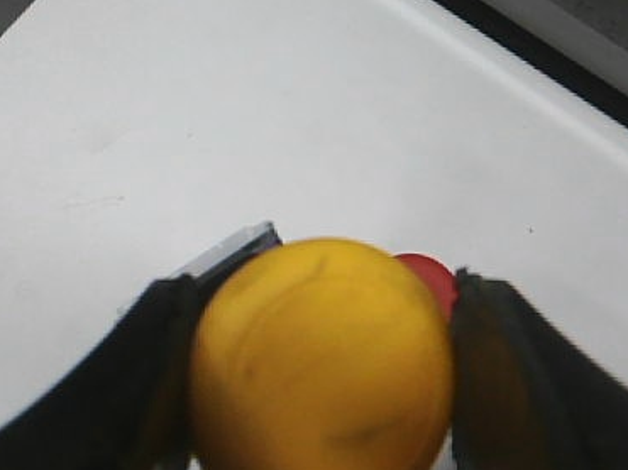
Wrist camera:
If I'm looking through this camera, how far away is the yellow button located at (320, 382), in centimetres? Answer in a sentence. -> Measured from the camera, the yellow button located at (320, 382) is 10.3 centimetres away.
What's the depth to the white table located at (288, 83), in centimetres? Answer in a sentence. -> From the look of it, the white table located at (288, 83) is 39.4 centimetres from the camera.
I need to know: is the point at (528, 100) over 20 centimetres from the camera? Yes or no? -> yes
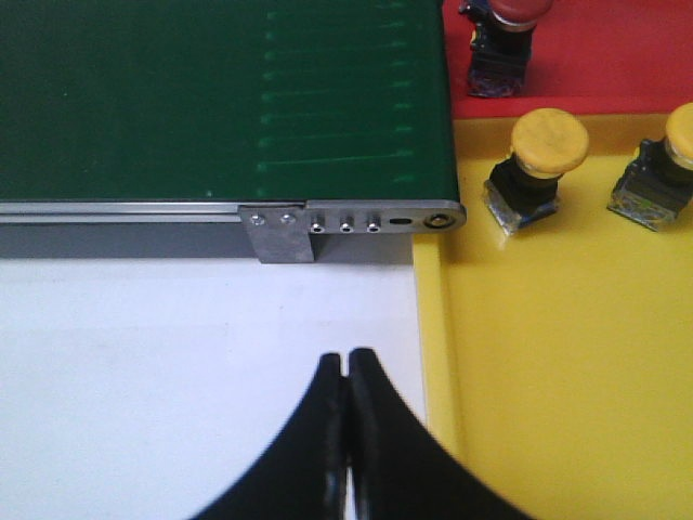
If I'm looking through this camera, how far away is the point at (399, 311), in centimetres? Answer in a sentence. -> Measured from the camera, the point at (399, 311) is 31.5 centimetres away.
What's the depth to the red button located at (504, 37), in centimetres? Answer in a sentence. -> From the look of it, the red button located at (504, 37) is 32.5 centimetres from the camera.
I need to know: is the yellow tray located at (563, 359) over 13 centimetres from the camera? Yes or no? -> yes
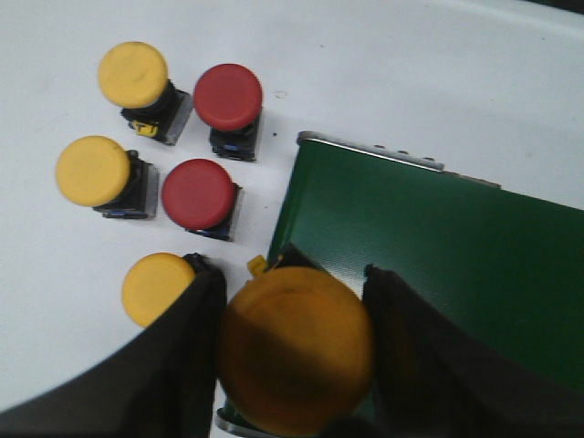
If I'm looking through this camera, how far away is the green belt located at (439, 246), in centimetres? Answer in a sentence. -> Measured from the camera, the green belt located at (439, 246) is 24.0 centimetres away.
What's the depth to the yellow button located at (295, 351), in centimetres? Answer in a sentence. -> From the look of it, the yellow button located at (295, 351) is 9.9 centimetres from the camera.
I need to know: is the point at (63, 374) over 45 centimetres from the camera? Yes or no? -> no
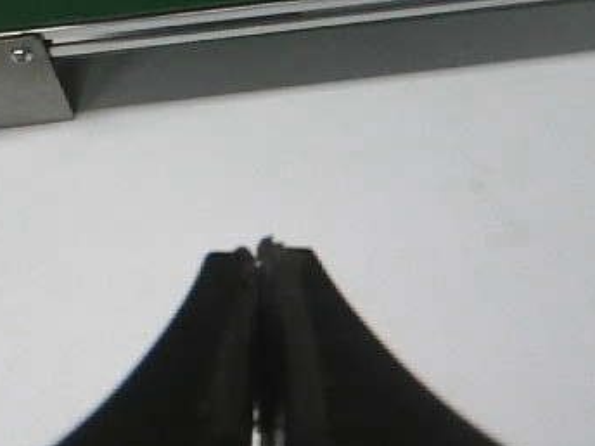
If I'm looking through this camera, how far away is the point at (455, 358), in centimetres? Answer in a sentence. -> Measured from the camera, the point at (455, 358) is 34.1 centimetres away.
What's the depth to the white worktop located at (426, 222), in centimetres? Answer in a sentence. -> From the look of it, the white worktop located at (426, 222) is 35.8 centimetres from the camera.
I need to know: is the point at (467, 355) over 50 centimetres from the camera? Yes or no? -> no
